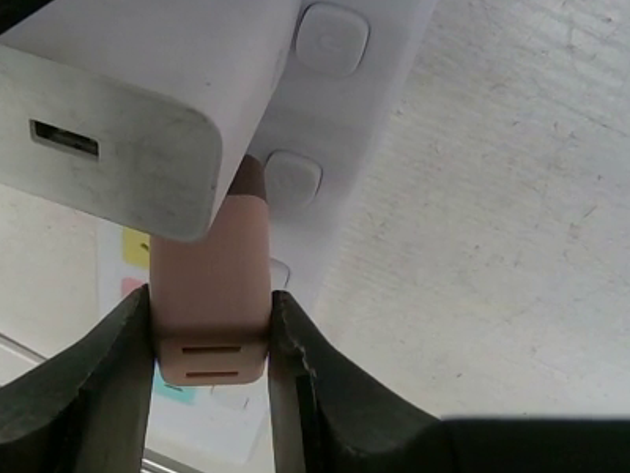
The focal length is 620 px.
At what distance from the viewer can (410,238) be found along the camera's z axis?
0.21 m

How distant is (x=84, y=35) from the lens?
0.09 metres

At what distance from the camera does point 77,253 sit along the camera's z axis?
0.26 m

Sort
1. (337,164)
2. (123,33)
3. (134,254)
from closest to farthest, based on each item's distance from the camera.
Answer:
(123,33), (337,164), (134,254)

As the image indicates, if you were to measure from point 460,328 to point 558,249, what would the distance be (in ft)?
0.17

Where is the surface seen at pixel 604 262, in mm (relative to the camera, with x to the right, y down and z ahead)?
(90, 8, 206)

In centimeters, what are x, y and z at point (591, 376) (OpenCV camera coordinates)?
(10.3, 5.2, 24.5)

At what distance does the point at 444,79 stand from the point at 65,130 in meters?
0.11

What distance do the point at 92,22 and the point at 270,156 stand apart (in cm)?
6.9

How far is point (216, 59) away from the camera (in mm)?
99

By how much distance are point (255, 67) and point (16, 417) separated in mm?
67

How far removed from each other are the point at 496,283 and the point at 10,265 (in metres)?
0.21

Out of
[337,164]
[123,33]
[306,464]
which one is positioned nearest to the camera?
[306,464]

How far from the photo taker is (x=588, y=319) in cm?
22.4

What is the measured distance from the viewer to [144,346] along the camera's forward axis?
12.2cm

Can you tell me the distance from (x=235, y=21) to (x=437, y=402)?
21.4 centimetres

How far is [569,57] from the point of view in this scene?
0.16m

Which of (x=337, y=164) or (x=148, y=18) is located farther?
(x=337, y=164)

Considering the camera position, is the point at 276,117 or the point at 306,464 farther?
the point at 276,117

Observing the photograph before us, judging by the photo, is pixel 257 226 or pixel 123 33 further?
pixel 257 226

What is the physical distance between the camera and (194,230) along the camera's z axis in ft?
0.35

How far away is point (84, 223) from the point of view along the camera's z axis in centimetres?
24.4

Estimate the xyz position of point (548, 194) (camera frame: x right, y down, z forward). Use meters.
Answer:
(0.069, -0.012, 0.192)
